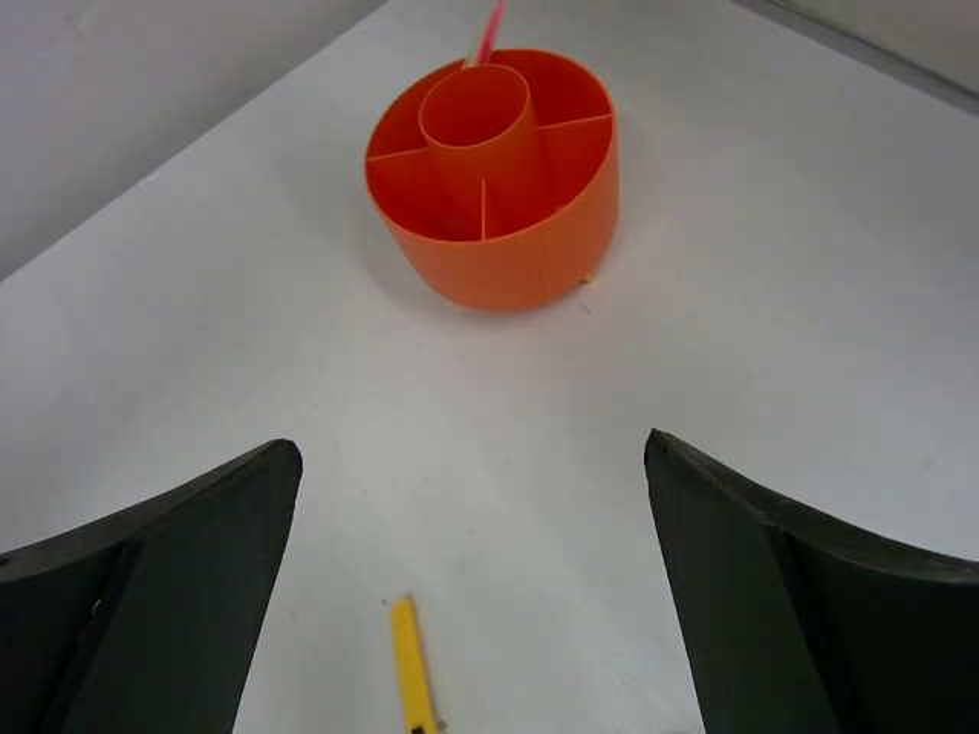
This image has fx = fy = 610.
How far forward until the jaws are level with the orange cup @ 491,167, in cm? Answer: around 21.1 centimeters
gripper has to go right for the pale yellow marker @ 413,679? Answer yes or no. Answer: no
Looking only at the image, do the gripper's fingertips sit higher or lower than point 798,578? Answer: higher
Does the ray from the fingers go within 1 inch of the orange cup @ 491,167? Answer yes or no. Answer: no
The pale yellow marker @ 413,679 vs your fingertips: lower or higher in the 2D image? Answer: lower
